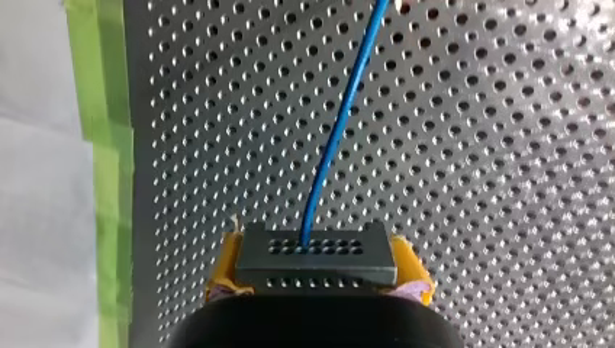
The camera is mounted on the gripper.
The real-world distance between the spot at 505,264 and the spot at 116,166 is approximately 0.37 metres.
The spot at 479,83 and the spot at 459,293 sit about 0.20 metres from each other.
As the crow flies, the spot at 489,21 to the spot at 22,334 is 0.67 metres.
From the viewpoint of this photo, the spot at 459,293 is 0.41 metres away.
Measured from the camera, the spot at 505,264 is 0.39 metres away.
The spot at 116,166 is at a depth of 0.42 metres.
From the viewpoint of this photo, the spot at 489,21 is 0.30 metres away.
